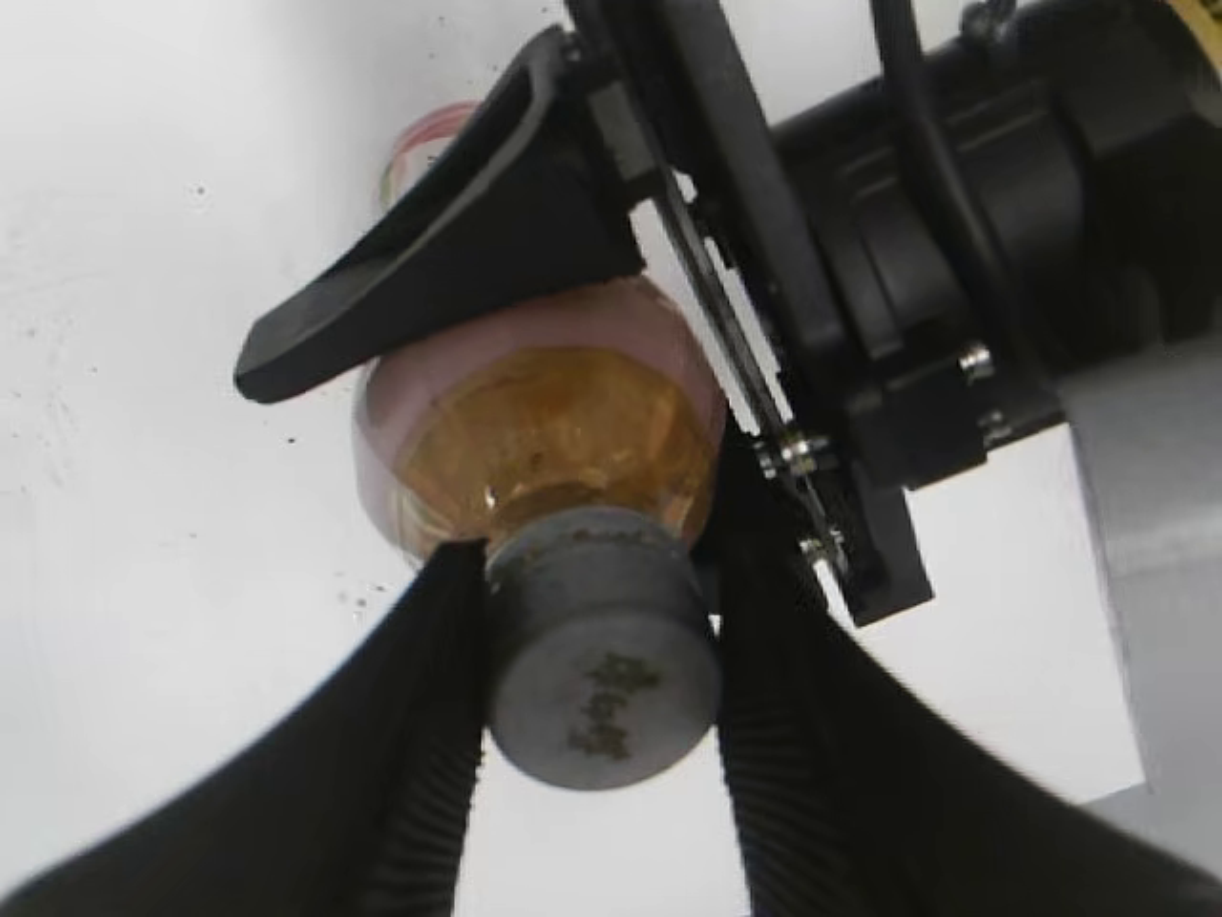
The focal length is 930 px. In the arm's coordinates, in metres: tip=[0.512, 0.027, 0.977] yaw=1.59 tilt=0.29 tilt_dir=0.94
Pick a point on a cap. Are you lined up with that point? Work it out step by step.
Cap: pixel (602, 679)
Spot straight below the gripper: (606, 619)
Gap right in the picture ≈ -0.004 m
Gap up in the picture ≈ 0.008 m, ignoring height (the point only appears below the landing spot because of the viewpoint)
Picture right, in the arm's axes = (cos(yaw), sin(yaw)) = (cos(1.59), sin(1.59)) = (-0.019, 1.000)
Picture up, in the arm's axes = (-sin(yaw), cos(yaw)) = (-1.000, -0.019)
Move = gap right × picture right + gap up × picture up = -0.004 × (-0.019, 1.000) + 0.008 × (-1.000, -0.019) = (-0.008, -0.004) m
Goal = tip + move = (0.512, 0.027) + (-0.008, -0.004) = (0.504, 0.023) m
Length of the move = √((-0.008)² + (-0.004)²) = 0.009 m
Lined up (within 0.02 m)? 0.009 < 0.02, so yes
